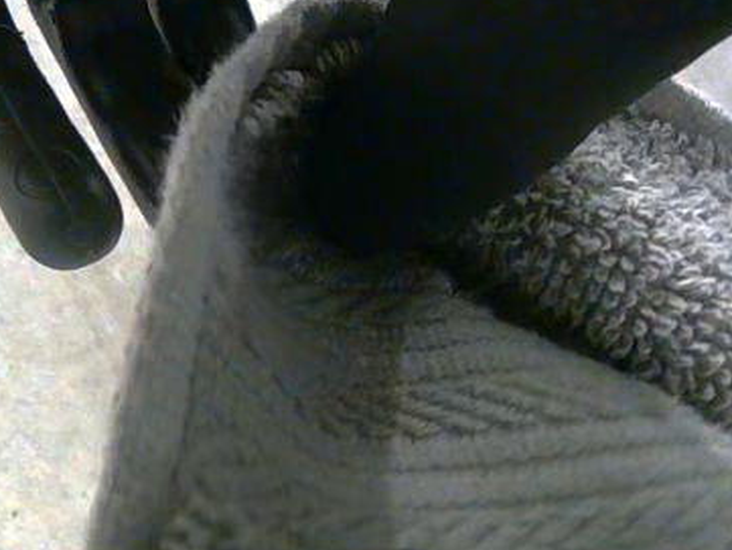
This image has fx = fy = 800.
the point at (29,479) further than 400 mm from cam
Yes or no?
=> Yes.
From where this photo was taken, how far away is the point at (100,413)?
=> Approximately 663 mm.
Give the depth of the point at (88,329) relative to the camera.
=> Approximately 672 mm.
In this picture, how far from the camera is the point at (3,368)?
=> Approximately 637 mm.
